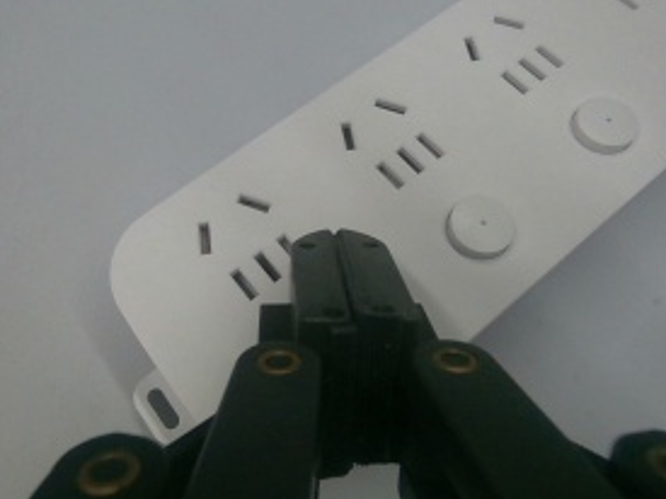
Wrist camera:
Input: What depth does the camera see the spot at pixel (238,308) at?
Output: 0.109 meters from the camera.
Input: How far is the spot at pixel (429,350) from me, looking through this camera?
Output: That's 0.073 meters.
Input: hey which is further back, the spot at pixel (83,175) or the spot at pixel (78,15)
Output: Looks like the spot at pixel (78,15).
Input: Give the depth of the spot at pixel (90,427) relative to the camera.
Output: 0.127 meters.
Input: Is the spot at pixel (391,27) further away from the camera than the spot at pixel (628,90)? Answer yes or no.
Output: Yes.
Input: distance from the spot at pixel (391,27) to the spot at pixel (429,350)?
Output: 0.141 meters
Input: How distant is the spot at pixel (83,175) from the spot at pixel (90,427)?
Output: It comes to 0.074 meters.
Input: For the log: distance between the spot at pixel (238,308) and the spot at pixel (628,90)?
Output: Best guess: 0.109 meters.
